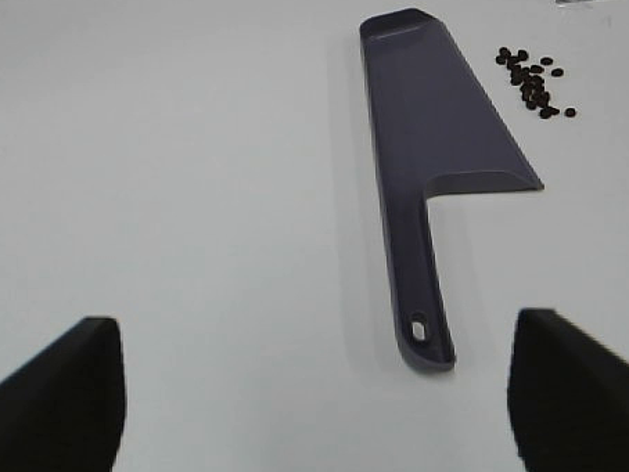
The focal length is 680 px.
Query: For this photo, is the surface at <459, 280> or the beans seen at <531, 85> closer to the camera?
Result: the surface at <459, 280>
